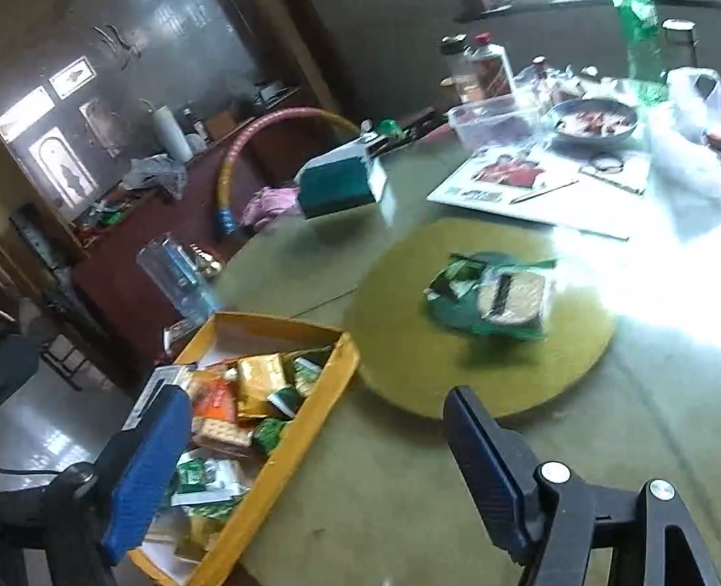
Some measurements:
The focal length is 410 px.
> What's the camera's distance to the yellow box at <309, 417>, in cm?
37.2 cm
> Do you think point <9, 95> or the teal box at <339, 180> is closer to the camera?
The teal box at <339, 180>
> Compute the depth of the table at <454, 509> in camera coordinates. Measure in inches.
12.3 in
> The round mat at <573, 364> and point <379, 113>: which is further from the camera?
Point <379, 113>
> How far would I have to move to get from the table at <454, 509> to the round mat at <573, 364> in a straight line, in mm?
172 mm
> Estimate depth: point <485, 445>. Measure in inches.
3.5 in
